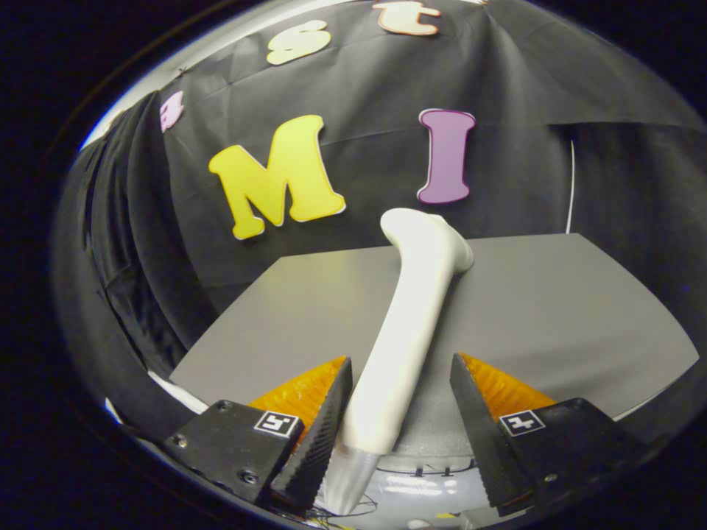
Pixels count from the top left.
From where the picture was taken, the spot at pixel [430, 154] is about 46.8 centimeters away.
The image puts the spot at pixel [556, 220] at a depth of 42.9 centimeters.
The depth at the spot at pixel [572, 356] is 8.9 centimeters.
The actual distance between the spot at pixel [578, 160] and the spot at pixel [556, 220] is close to 20.2 centimeters.
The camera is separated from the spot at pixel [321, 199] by 58.6 centimeters.
